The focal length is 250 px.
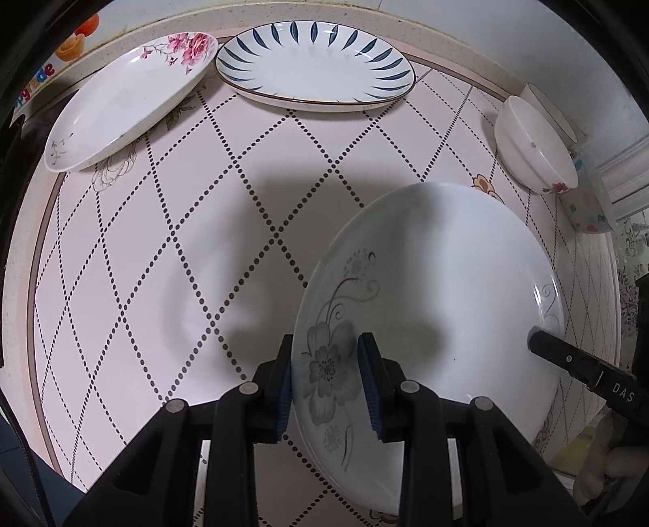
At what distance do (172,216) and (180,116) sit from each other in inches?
4.09

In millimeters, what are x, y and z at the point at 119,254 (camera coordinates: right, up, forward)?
(-141, 13, 126)

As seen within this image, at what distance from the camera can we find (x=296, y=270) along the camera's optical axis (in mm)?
144

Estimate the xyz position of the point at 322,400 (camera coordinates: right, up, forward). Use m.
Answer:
(-0.002, -0.058, 0.104)

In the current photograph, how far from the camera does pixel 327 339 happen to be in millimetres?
115

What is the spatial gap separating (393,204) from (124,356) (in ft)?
0.61

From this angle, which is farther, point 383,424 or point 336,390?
point 336,390

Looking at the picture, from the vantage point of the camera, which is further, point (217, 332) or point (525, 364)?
point (525, 364)

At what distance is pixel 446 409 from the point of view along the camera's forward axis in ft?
0.22

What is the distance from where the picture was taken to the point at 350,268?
123 millimetres

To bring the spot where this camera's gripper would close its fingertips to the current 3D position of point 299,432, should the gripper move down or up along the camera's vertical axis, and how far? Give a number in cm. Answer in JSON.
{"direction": "down", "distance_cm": 5.8}

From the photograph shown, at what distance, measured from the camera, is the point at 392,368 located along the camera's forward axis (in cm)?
9.2

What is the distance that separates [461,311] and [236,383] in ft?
0.53

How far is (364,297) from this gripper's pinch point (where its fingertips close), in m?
0.03

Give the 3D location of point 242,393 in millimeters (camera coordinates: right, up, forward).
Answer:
(-27, -39, 71)

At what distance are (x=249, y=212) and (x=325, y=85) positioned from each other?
150mm

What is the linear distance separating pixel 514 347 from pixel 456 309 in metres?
0.07

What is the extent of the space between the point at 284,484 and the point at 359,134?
0.831 feet

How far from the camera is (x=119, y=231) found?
129 millimetres

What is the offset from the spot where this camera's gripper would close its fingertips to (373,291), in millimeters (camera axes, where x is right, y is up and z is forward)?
(27, 25, 8)

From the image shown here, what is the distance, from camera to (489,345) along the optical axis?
0.531 ft

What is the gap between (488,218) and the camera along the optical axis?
0.452 ft

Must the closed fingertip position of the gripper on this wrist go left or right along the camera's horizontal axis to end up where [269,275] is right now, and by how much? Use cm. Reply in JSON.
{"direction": "left", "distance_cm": 3.2}

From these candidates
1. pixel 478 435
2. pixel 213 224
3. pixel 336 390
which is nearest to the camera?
pixel 478 435

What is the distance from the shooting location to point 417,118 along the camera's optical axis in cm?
18.9

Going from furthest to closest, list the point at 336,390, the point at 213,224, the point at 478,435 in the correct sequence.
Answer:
1. the point at 213,224
2. the point at 336,390
3. the point at 478,435

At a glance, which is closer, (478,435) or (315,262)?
(478,435)
